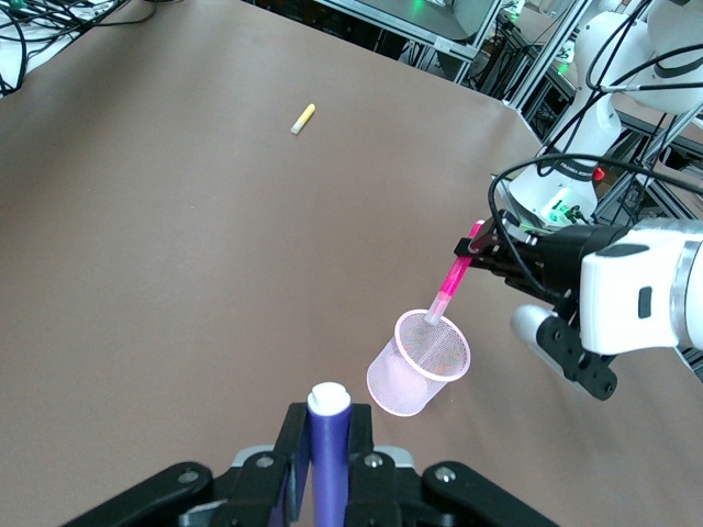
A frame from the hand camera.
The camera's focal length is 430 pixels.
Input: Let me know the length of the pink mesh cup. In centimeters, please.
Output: about 12.3 cm
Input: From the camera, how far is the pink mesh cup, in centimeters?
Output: about 50.0 cm
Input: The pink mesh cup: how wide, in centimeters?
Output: about 7.7 cm
